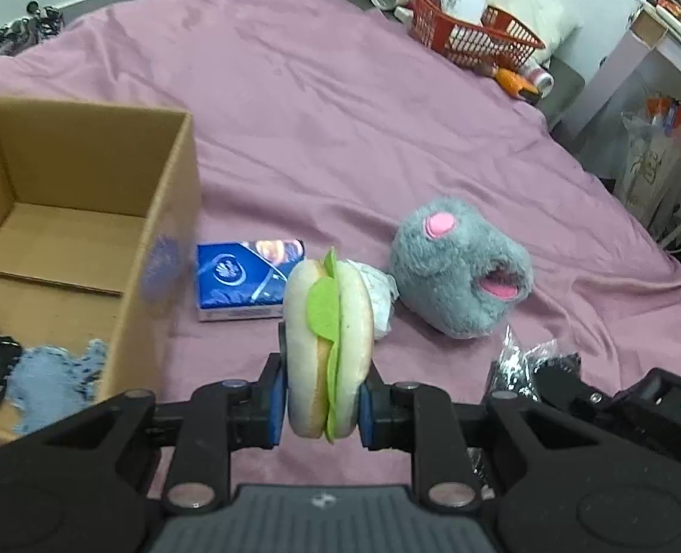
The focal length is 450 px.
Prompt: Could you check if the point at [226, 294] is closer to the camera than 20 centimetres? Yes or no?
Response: No

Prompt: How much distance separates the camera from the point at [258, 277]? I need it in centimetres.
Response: 25.5 centimetres

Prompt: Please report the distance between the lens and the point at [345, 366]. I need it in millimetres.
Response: 112 millimetres

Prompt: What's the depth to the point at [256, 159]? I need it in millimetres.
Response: 333 millimetres

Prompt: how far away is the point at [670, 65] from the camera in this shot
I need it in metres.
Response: 0.632 metres

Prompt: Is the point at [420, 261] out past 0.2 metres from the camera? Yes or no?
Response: Yes

